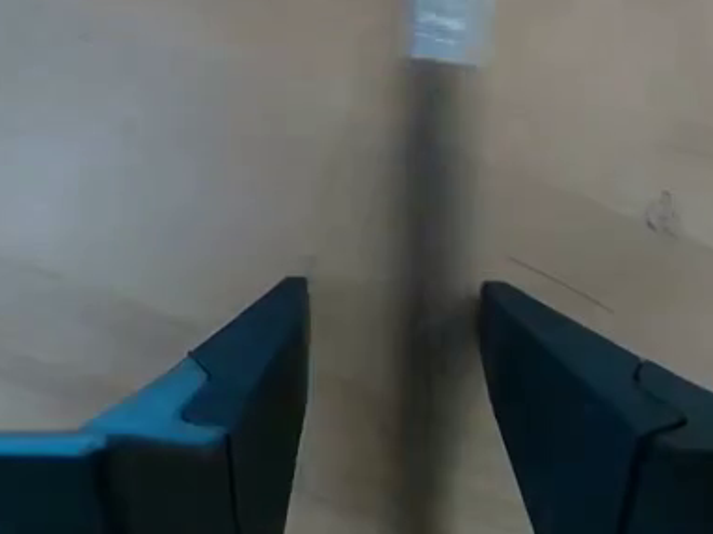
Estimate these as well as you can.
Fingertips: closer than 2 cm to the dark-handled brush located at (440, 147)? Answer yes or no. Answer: no
